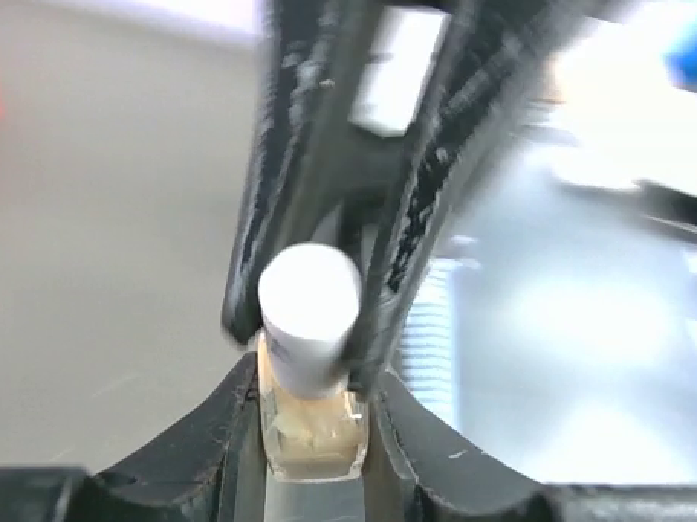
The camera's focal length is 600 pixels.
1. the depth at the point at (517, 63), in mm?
Around 79 mm.
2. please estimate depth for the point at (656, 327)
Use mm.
Around 640 mm.
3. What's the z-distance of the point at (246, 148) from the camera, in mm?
Around 611 mm.
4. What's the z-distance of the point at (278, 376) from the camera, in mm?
Around 105 mm.
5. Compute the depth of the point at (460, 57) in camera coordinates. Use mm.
Around 80 mm.
